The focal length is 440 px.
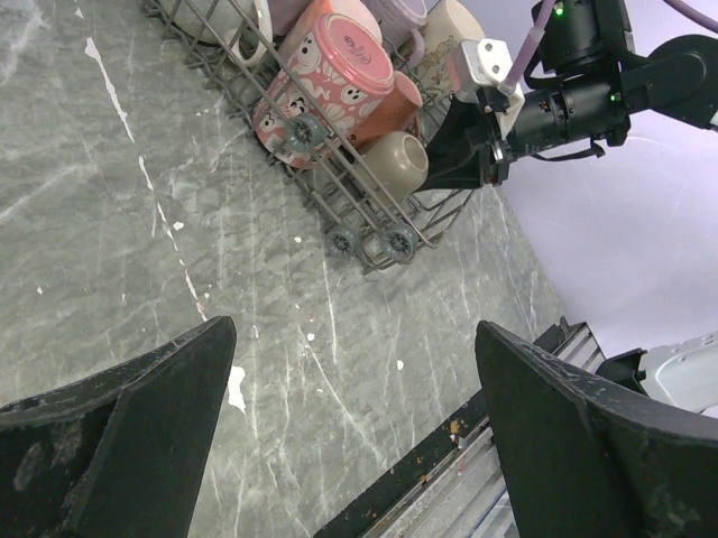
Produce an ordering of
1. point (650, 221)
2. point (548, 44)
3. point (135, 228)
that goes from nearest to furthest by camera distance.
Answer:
point (135, 228)
point (548, 44)
point (650, 221)

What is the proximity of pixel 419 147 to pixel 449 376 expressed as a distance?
246 mm

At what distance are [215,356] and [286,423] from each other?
22.2cm

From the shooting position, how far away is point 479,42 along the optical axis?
34.1cm

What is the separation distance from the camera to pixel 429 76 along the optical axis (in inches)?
24.99

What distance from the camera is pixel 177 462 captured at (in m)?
0.108

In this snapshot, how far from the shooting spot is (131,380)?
0.089 metres

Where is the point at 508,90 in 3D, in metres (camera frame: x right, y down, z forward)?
(0.114, -0.138, 0.330)

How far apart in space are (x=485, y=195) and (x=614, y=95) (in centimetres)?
34.1

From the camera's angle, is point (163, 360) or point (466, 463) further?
point (466, 463)

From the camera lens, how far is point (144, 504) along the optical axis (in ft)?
0.298

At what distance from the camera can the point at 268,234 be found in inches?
15.65

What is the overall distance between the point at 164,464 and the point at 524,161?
794 mm

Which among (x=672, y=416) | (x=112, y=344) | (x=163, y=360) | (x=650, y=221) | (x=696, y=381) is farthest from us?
(x=650, y=221)

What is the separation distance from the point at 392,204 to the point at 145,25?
0.282 m

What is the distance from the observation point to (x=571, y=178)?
2.403ft

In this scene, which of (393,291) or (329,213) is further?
(393,291)

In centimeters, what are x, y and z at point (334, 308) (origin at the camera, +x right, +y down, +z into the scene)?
(-2.2, 3.5, 41.4)

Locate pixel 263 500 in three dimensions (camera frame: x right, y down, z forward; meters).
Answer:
(-0.066, 0.159, 0.304)

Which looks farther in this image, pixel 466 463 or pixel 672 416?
pixel 466 463

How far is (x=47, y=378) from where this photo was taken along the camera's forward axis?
253 millimetres

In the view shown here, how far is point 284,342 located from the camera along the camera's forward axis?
36.4cm

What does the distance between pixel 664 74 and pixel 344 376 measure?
36.1 cm
